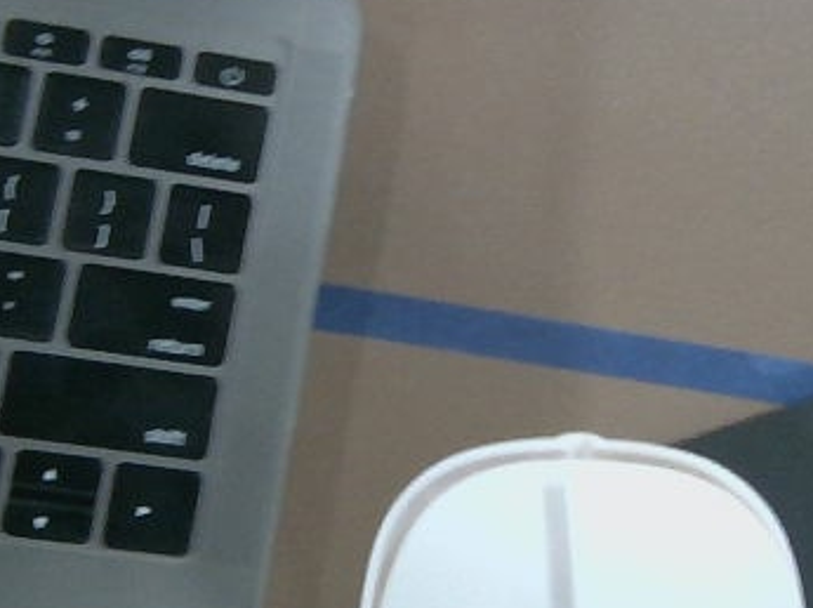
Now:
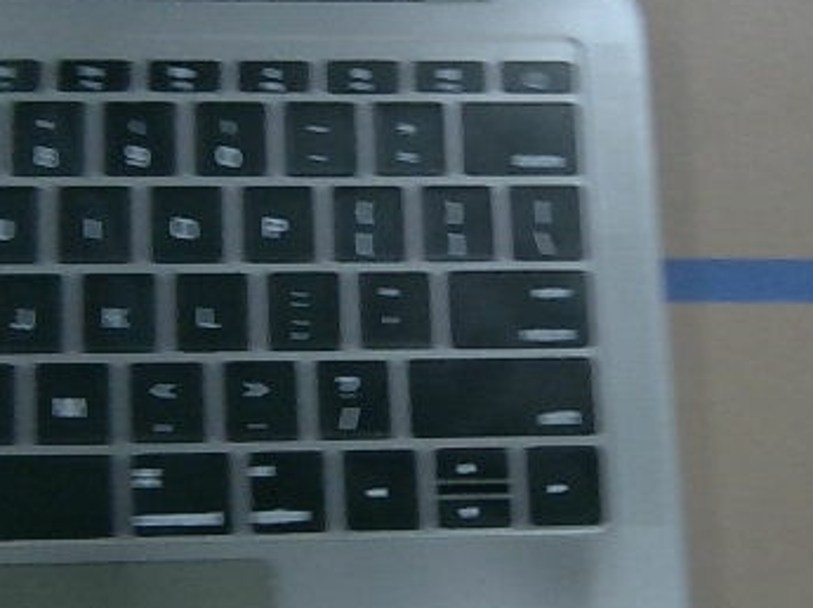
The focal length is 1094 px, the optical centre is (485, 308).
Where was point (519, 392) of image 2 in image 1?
[129, 403]
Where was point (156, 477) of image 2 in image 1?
out of view
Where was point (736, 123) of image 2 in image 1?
[439, 165]
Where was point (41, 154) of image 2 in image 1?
out of view
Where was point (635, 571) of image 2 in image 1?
out of view
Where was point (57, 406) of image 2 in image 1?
out of view
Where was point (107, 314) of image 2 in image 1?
out of view
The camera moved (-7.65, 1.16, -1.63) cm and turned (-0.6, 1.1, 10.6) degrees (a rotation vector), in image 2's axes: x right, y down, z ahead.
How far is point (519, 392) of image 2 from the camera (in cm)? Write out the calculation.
Match in image 1: (129, 403)
Lens distortion: small
Corrected for the turn = (129, 403) rotated by (0.6, -1.1, -10.6) degrees = (129, 458)
Shift in x = 129 - 519 = -390 px
Pixels from centre = 129 - 485 = -356 px
Depth = (focal length * move right - pixels from centre * move ahead) / shift = (1094 * (-7.65) - (-356) * (-1.63)) / (-390) = (-8369.1 - 580.28) / (-390) = -8949.38 / (-390) = 22.9 cm
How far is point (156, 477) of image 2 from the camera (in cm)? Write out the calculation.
Match in image 1: out of view, so can't triangulate
Depth: about 22.3 cm
